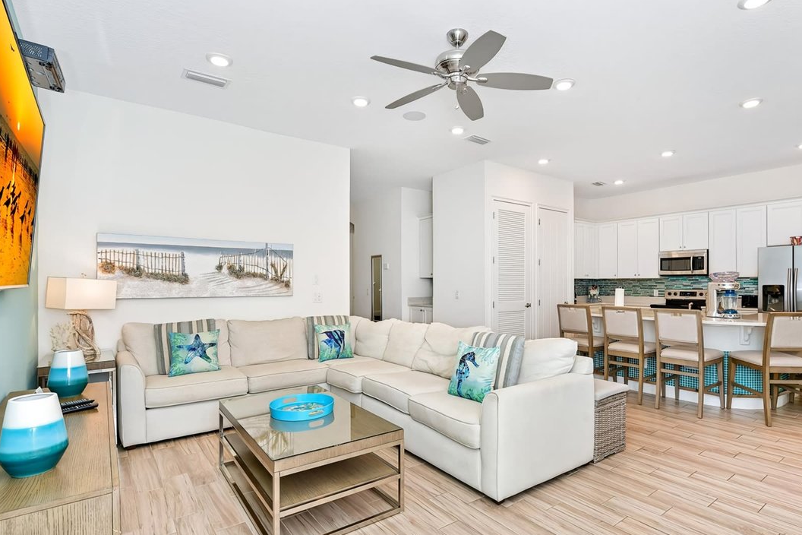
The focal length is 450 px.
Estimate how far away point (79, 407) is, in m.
2.064
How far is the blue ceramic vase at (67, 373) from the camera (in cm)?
227.3
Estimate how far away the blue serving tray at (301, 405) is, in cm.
272.9
